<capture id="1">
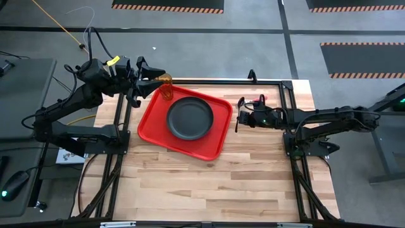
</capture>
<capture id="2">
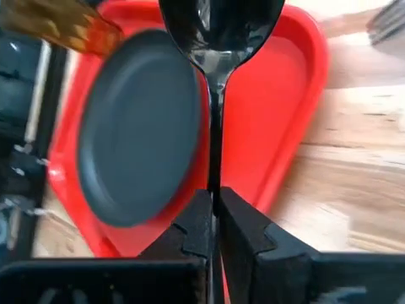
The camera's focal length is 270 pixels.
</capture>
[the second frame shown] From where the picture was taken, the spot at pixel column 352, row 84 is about 8.7 inches away.
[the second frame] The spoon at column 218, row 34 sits 4.1 inches from the camera.
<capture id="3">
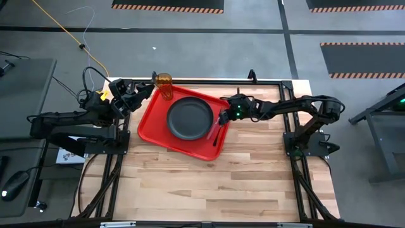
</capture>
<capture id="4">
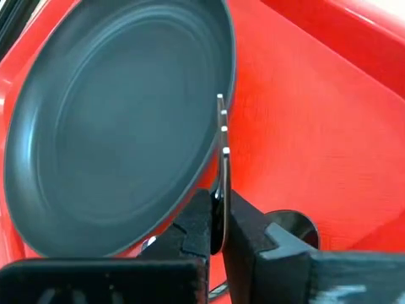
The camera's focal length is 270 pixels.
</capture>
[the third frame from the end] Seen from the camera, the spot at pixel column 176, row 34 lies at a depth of 4.1 inches.
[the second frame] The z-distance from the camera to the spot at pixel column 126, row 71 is 15.4 inches.
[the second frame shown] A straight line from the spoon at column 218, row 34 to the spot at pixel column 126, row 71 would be 12.6 inches long.
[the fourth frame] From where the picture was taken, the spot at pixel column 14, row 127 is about 10.7 inches away.
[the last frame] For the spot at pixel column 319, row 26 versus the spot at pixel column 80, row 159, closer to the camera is the spot at pixel column 319, row 26.
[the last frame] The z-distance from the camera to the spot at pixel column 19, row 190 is 9.7 inches.
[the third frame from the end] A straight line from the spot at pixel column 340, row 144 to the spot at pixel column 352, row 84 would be 1.9 inches long.
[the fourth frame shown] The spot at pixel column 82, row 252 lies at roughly 7.4 inches from the camera.
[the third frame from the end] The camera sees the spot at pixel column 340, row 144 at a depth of 8.6 inches.
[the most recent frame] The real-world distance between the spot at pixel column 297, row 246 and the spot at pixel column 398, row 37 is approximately 5.2 inches.
